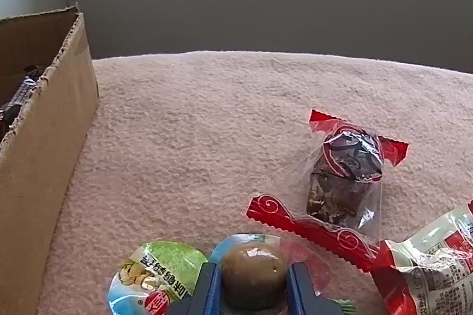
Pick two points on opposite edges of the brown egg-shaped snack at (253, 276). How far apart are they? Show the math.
Actual size ~ 2.5 cm
Edges: (253, 241), (253, 310)
Size in pixels = 310 - 241 = 69 px
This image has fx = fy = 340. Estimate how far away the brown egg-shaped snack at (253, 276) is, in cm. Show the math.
Depth = focal length * actual size / size in pixels = 340 * 2.5 / 69 = 12.3 cm
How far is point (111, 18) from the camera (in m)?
0.56
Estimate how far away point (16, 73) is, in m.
0.17
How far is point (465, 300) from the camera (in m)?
0.12
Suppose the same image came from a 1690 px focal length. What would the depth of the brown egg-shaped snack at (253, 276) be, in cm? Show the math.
Depth = focal length * actual size / size in pixels = 1690 * 2.5 / 69 = 61.2 cm
